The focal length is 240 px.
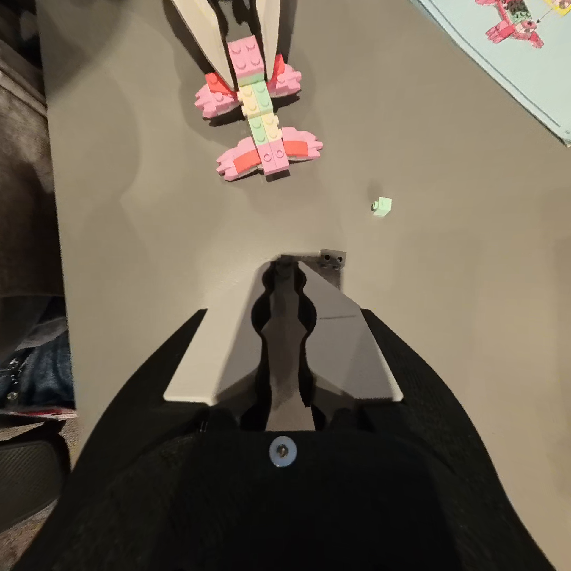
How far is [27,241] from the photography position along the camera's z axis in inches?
6.40

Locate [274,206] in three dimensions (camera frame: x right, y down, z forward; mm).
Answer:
(-7, -54, 163)

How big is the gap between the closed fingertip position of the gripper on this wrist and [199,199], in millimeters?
74

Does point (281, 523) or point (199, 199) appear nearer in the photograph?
point (281, 523)

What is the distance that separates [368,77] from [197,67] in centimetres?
12.2

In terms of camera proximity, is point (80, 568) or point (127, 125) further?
point (127, 125)

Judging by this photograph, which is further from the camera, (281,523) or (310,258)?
(310,258)

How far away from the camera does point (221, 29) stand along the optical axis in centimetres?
12.0

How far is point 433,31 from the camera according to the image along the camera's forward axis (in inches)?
6.83

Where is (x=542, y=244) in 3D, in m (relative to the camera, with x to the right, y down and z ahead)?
(0.173, -0.028, 0.162)

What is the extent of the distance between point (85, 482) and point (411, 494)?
64 mm

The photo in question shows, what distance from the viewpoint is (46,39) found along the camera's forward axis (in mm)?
170

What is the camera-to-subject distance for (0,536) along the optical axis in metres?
0.803

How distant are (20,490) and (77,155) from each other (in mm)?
318

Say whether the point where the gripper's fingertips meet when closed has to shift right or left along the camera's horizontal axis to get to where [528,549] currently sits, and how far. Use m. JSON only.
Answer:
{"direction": "right", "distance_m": 0.042}

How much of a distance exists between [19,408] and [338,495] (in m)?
0.404

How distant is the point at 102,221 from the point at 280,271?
12.4cm

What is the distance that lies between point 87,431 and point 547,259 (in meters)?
0.318

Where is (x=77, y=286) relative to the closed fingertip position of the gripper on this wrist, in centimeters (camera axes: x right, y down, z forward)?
(-13.5, 1.4, 0.3)

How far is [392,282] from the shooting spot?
15.9 centimetres

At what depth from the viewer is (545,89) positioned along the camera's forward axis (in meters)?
0.170

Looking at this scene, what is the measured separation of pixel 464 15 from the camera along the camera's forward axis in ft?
0.570

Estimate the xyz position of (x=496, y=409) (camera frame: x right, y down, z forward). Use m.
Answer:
(0.134, 0.079, 0.153)

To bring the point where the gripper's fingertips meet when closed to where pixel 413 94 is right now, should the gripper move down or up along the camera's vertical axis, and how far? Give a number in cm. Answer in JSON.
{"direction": "up", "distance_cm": 12.2}

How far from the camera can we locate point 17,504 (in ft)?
0.756
